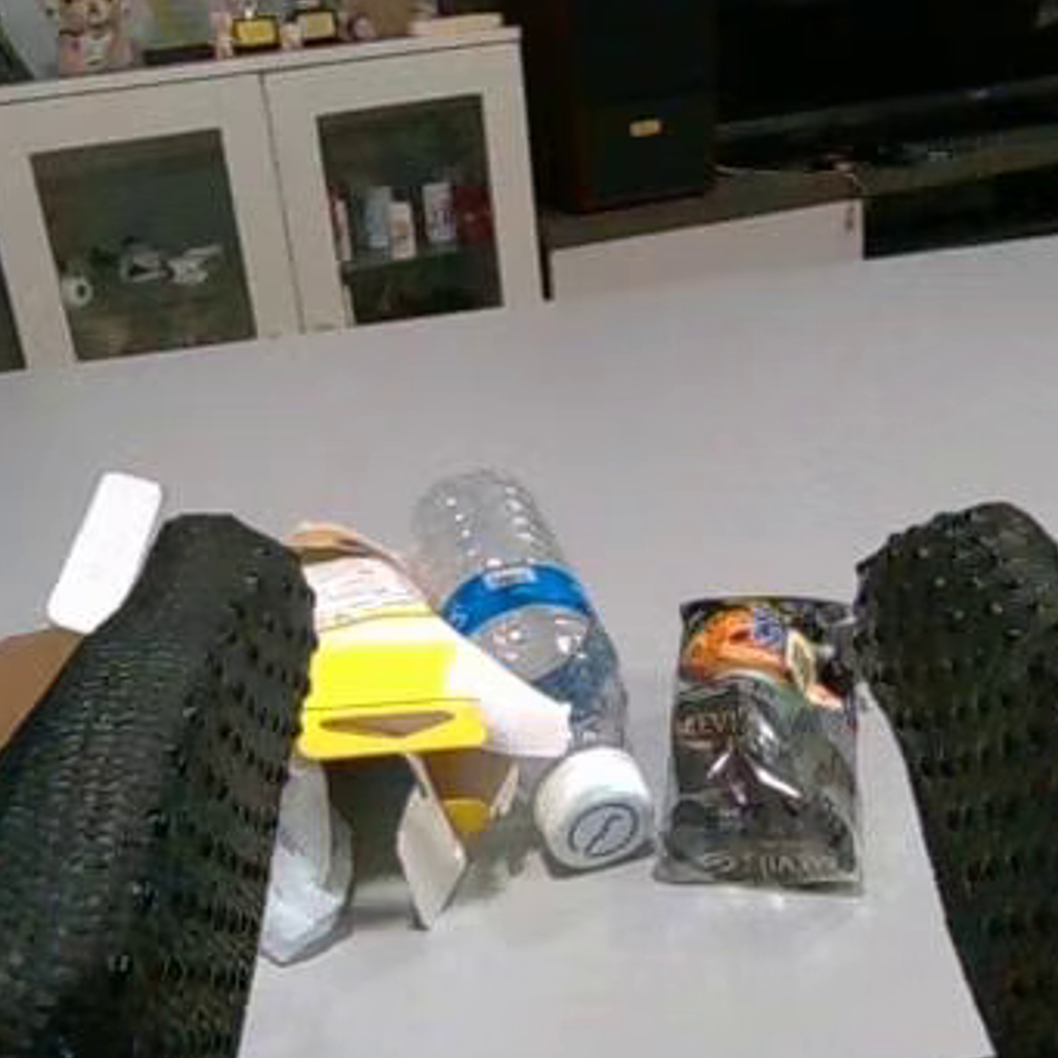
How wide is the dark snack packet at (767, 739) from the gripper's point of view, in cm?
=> 4.7
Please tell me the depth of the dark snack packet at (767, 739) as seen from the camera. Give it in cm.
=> 31.6
